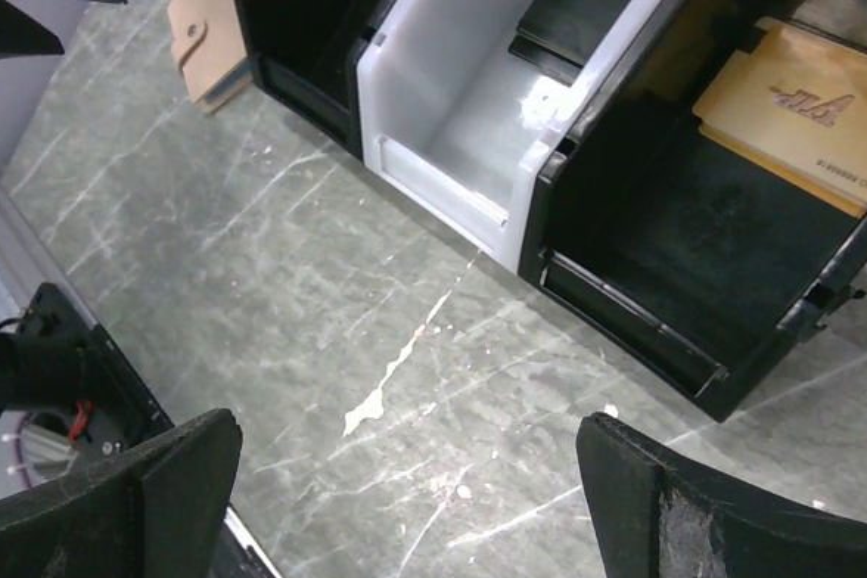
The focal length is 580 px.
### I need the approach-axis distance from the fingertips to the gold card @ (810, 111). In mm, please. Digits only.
171

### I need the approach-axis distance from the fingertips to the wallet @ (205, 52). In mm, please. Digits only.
378

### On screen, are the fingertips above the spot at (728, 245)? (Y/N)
N

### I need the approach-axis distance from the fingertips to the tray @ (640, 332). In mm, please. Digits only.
91

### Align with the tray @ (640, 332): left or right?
right

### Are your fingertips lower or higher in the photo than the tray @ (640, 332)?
lower

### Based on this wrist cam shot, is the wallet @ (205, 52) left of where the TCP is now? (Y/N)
Y

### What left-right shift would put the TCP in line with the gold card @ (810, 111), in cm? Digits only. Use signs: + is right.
17.8

